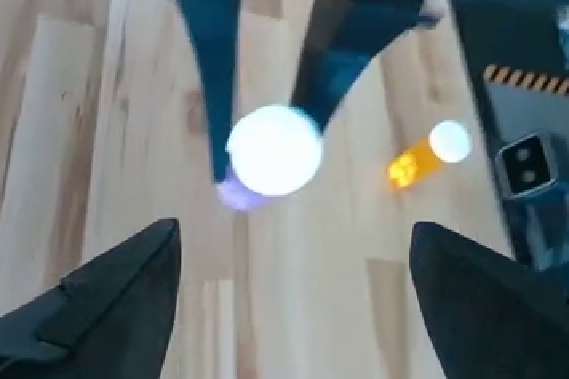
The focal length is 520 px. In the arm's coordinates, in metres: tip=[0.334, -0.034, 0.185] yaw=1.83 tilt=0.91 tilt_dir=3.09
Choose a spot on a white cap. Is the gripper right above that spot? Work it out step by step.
White cap: pixel (275, 143)
Where the gripper would land: (142, 365)
Error right in the picture ≈ 0.008 m
Error up in the picture ≈ 0.046 m
Picture right, in the arm's axes = (cos(yaw), sin(yaw)) = (cos(1.83), sin(1.83)) = (-0.256, 0.967)
Picture up, in the arm's axes = (-sin(yaw), cos(yaw)) = (-0.967, -0.256)
Move = error right × picture right + error up × picture up = 0.008 × (-0.256, 0.967) + 0.046 × (-0.967, -0.256) = (-0.047, -0.004) m
Target = tip + move = (0.334, -0.034) + (-0.047, -0.004) = (0.287, -0.038) m
Length of the move = √((-0.047)² + (-0.004)²) = 0.047 m
Lined up (within 0.02 m)? 0.047 ≥ 0.02, so no
